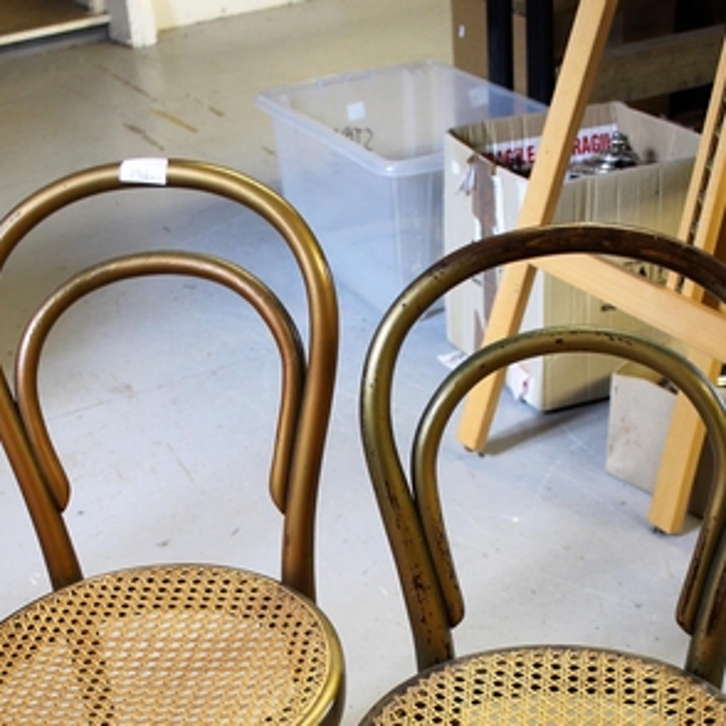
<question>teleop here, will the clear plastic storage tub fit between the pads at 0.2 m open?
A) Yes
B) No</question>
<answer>B)</answer>
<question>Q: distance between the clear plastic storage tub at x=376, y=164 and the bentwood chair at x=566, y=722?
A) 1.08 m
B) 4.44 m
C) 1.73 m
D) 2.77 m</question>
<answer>A)</answer>
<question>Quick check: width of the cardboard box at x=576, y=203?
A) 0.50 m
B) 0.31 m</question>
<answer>B)</answer>
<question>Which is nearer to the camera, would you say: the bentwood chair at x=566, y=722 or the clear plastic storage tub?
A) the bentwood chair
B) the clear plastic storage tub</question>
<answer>A)</answer>
